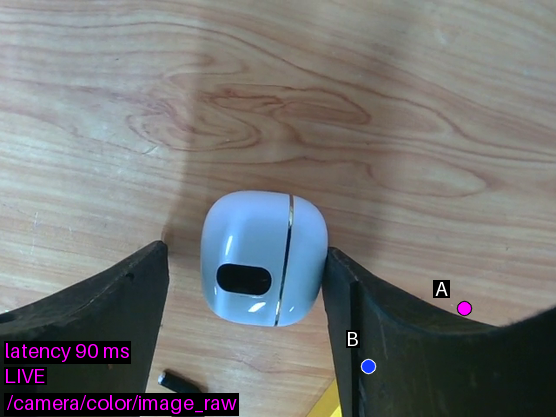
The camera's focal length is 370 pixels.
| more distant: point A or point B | point A |
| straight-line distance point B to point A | 100 mm |
